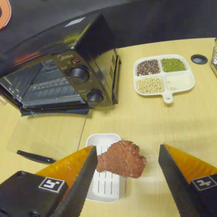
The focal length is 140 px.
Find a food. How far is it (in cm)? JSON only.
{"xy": [121, 158], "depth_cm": 17.8}
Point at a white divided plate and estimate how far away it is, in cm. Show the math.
Location: (164, 75)
Opposite edges: (133, 81), (194, 78)
Span in the image = √((194 - 133)² + (81 - 78)²) = 61 px
True span ≈ 16.3 cm
Distance = focal length × true span / span in the image = 140 × 16.3 / 61 = 37.4 cm
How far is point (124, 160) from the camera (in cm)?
17.4
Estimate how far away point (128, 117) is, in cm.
32.2
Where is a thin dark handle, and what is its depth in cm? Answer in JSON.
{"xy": [35, 157], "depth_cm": 24.1}
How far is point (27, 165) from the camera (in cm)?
26.3
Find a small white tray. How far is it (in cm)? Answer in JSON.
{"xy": [105, 184], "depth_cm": 20.2}
